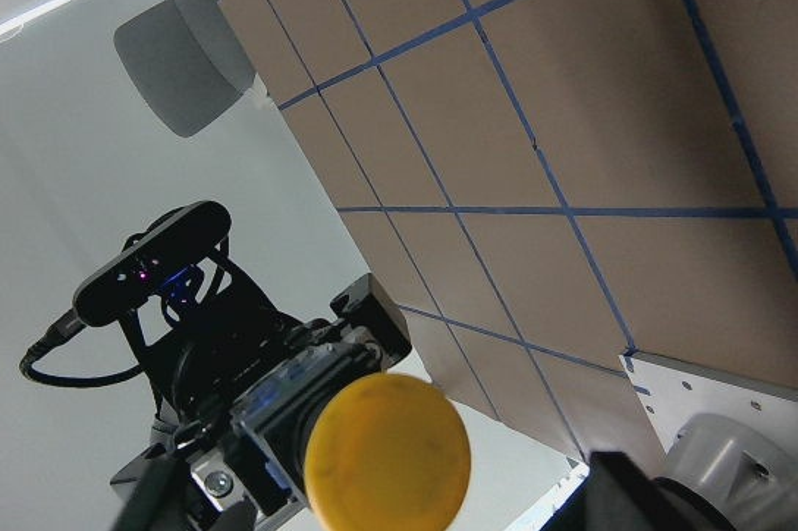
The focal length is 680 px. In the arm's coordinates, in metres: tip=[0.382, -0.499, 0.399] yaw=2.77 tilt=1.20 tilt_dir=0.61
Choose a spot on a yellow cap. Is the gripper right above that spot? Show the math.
Yellow cap: pixel (389, 458)
Where the gripper would land: (381, 473)
Error right in the picture ~ 0.000 m
Error up in the picture ~ 0.006 m
Picture right, in the arm's axes = (cos(yaw), sin(yaw)) = (cos(2.77), sin(2.77)) = (-0.932, 0.363)
Picture up, in the arm's axes = (-sin(yaw), cos(yaw)) = (-0.363, -0.932)
Move = error right * picture right + error up * picture up = 0.000 * (-0.932, 0.363) + 0.006 * (-0.363, -0.932) = (-0.002, -0.006) m
Target = tip + move = (0.382, -0.499) + (-0.002, -0.006) = (0.380, -0.505) m
Length of the move = sqrt((-0.002)**2 + (-0.006)**2) = 0.006 m
Lined up (within 0.02 m)? 0.006 < 0.02, so yes
